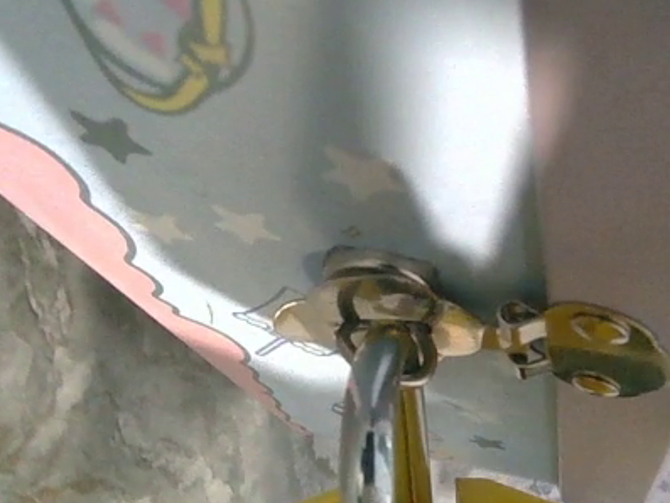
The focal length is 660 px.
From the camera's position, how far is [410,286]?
73mm

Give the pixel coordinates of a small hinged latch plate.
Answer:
(593,353)

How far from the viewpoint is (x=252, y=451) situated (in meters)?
0.167

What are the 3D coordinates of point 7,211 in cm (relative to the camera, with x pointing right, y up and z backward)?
(-4.5, 0.5, -9.6)

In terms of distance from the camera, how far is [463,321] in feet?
0.240

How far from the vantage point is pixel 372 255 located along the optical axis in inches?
2.92

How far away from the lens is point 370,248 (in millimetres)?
74

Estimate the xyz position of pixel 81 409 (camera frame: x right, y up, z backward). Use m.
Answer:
(-0.042, -0.027, -0.116)

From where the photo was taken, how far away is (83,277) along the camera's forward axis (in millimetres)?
110

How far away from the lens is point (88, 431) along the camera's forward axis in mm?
118

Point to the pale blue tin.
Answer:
(277, 98)

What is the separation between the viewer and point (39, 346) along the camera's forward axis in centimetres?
10.5
